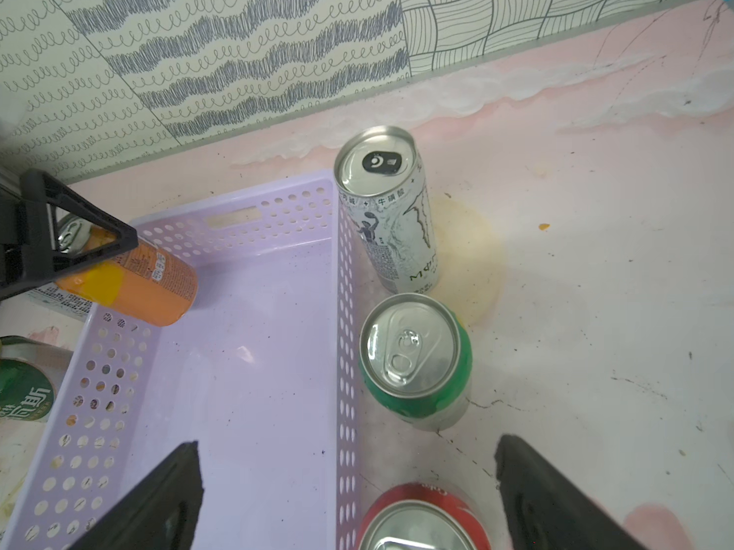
est. distance the red can @ (421, 526) to the bright green can @ (415, 349): 0.073 m
camera range to the silver-white can @ (378, 164): 0.207 m
3D dist the lavender basket @ (240, 380) to the silver-white can @ (378, 164): 0.240 m
required jaw opening for the bright green can @ (415, 349): 0.060 m
shallower of the lavender basket @ (240, 380) and the red can @ (421, 526): The red can
